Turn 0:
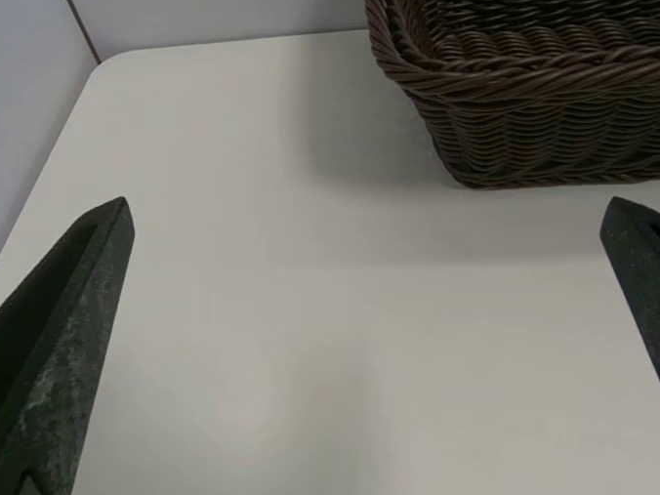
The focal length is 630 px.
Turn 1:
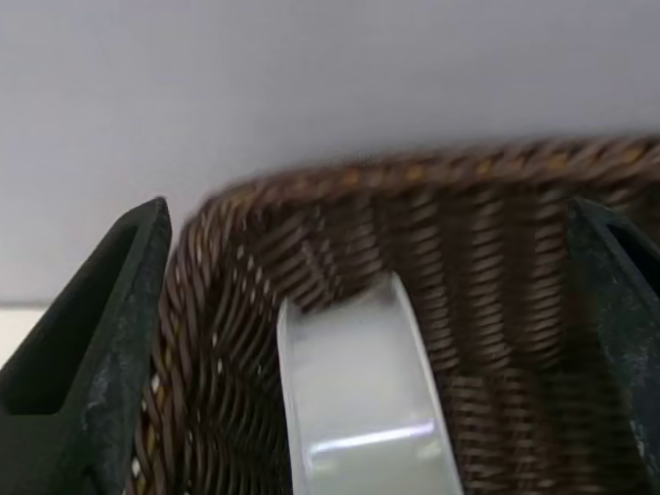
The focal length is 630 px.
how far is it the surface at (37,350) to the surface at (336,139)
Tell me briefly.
~5.4 inches
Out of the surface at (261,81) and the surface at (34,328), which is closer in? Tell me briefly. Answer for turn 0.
The nearer one is the surface at (34,328).
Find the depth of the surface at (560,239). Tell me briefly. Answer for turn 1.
Depth: 8.0 inches.
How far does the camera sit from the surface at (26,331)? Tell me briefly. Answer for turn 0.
That's 3.2 inches.
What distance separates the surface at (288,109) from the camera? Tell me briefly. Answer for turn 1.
7.7 inches.
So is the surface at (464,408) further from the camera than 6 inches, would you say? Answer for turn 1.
yes
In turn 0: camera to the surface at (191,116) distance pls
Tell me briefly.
16.2 inches, roughly.
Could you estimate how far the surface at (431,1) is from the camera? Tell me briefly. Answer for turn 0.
It's 15.3 inches away.
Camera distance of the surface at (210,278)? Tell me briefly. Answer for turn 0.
Around 12.8 inches.
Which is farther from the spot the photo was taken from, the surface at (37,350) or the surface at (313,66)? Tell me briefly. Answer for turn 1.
The surface at (313,66) is the farther one.
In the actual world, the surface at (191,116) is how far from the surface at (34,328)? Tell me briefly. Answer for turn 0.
I get 13.6 inches.
